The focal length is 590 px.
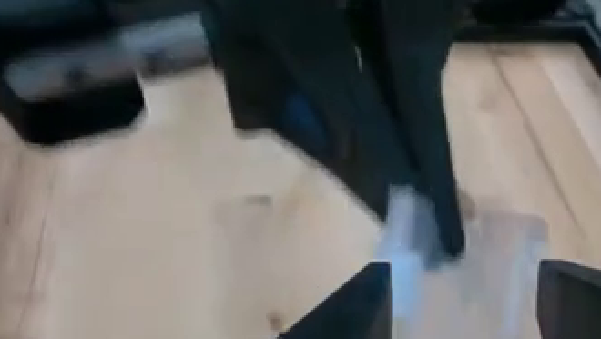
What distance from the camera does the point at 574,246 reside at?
15.48 inches

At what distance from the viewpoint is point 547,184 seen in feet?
1.414

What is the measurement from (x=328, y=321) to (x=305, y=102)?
9.8cm

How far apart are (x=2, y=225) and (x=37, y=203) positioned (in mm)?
23

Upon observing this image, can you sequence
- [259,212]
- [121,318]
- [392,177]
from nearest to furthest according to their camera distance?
[392,177] → [121,318] → [259,212]

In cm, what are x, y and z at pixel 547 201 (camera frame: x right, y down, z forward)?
(18.6, 2.4, 42.0)

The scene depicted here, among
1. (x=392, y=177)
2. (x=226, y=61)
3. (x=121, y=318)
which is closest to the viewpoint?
(x=392, y=177)

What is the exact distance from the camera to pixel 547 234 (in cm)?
40.0

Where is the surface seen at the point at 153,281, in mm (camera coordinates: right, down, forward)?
(-86, 68, 376)

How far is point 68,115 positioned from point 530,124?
15.45 inches

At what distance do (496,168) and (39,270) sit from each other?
31.7 centimetres

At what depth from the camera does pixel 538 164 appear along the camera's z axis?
1.462 ft

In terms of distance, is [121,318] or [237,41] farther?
[121,318]

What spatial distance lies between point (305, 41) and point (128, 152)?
0.323m

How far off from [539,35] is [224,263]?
1.240 feet

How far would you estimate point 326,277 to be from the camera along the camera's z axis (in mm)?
377

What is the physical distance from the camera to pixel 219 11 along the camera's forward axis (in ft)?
0.492

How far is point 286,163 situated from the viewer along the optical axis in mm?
443

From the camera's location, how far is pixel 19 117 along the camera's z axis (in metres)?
0.168

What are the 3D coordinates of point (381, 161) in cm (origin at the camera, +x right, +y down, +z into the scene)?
(2.0, -0.2, 14.2)

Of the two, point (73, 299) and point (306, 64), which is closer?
point (306, 64)

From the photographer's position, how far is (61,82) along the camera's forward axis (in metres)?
0.167

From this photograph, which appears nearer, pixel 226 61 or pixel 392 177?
pixel 392 177
